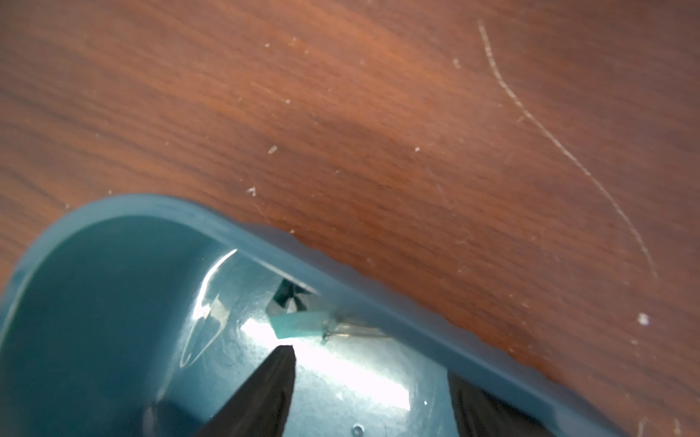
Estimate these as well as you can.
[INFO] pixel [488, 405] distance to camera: 6.6 centimetres.
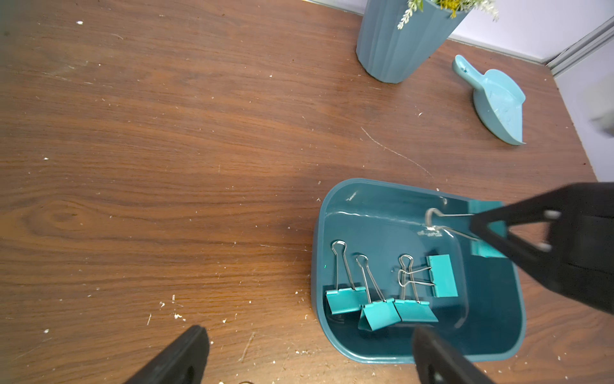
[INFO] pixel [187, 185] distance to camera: 25.2 centimetres.
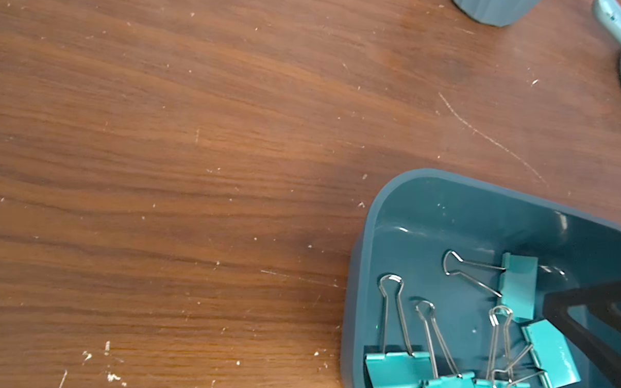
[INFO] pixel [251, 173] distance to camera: 26.6 centimetres.
